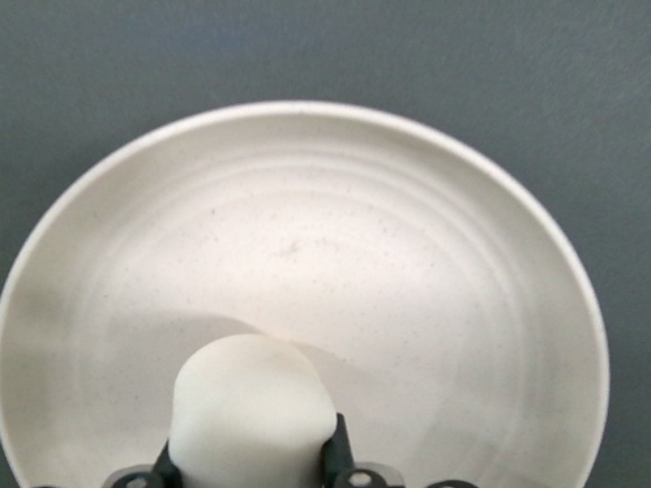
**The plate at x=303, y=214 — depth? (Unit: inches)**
It's roughly 6.6 in from the lens.

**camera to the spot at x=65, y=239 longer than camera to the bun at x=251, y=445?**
yes

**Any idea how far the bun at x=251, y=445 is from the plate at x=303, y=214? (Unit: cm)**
About 7.5 cm apart.

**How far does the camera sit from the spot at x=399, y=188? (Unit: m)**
Somewhere near 0.166 m.

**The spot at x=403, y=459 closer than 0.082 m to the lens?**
no

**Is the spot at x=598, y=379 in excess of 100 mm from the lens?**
yes

